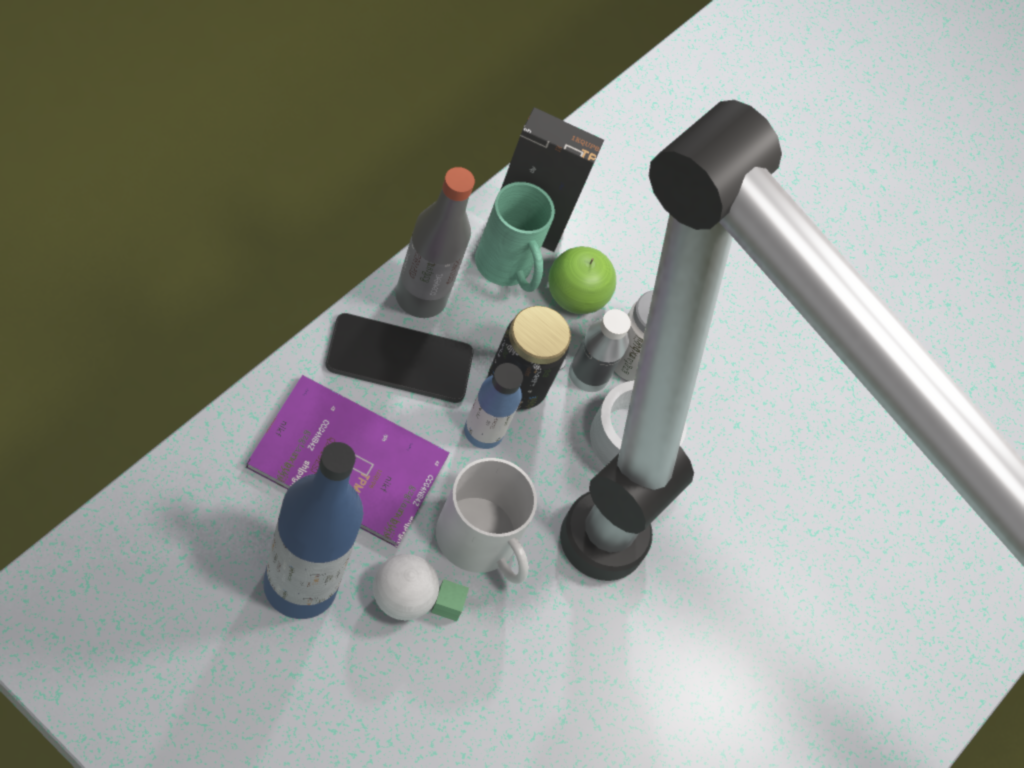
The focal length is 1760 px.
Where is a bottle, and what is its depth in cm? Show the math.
Pixel: (494, 407)
Edges: (476, 397), (513, 413)
Apparent size = √((513 − 476)² + (413 − 397)²) = 40 px
True size ≈ 4.3 cm
Depth = focal length × true size / apparent size = 1760 × 4.3 / 40 = 189.2 cm
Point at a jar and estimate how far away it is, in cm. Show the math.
Pixel: (534, 351)
Edges: (501, 342), (558, 371)
Apparent size = √((558 − 501)² + (371 − 342)²) = 64 px
True size ≈ 6.8 cm
Depth = focal length × true size / apparent size = 1760 × 6.8 / 64 = 187.0 cm
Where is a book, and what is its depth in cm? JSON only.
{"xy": [378, 447], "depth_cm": 187.2}
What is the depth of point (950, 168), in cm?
224.4
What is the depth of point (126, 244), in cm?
297.7
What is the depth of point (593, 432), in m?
1.93
